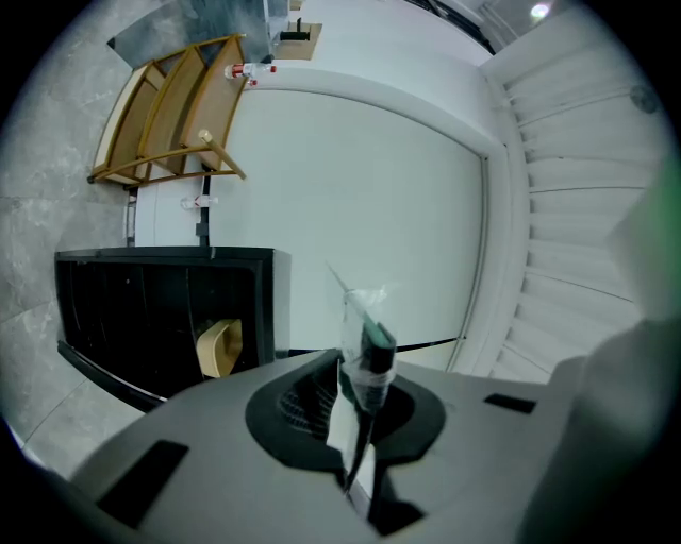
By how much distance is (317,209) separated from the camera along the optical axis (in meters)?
0.880

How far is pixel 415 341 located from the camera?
4.025 ft

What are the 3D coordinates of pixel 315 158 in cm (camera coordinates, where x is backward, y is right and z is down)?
(-81.4, -14.8, -65.8)

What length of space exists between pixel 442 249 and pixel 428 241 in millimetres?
154

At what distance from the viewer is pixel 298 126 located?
0.746 m

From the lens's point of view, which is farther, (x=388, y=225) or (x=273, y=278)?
(x=388, y=225)

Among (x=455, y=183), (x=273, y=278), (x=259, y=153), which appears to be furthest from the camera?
(x=455, y=183)

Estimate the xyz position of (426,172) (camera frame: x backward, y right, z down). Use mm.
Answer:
(-955, 605, -706)

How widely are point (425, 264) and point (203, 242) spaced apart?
1.486 meters

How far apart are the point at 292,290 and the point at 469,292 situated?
1530 millimetres

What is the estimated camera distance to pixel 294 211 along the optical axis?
857 mm

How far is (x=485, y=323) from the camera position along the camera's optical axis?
3.769 ft

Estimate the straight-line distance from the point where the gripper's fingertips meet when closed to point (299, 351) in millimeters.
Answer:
1116

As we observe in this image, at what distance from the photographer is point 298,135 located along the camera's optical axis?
0.760m

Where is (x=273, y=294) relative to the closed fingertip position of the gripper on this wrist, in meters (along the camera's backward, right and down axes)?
(-0.166, -0.129, -0.011)

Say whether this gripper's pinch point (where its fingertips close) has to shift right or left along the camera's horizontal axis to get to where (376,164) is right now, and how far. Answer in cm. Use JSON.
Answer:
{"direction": "right", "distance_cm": 21.2}

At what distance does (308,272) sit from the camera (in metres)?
0.946

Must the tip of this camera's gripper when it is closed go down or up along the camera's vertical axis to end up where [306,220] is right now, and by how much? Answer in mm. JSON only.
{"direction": "up", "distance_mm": 347}

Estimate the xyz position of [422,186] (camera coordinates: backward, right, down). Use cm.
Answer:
(-97.1, 57.1, -59.7)

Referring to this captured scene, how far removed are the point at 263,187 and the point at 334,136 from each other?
527 mm

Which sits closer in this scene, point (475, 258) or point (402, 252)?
point (402, 252)

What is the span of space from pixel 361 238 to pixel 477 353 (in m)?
1.607

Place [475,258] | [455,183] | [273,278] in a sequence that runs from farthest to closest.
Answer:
[475,258], [455,183], [273,278]

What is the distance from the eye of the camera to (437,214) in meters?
1.033

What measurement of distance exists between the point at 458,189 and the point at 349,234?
3.235 ft

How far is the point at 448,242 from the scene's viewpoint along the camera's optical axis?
3.604 feet

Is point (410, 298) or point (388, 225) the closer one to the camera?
point (388, 225)
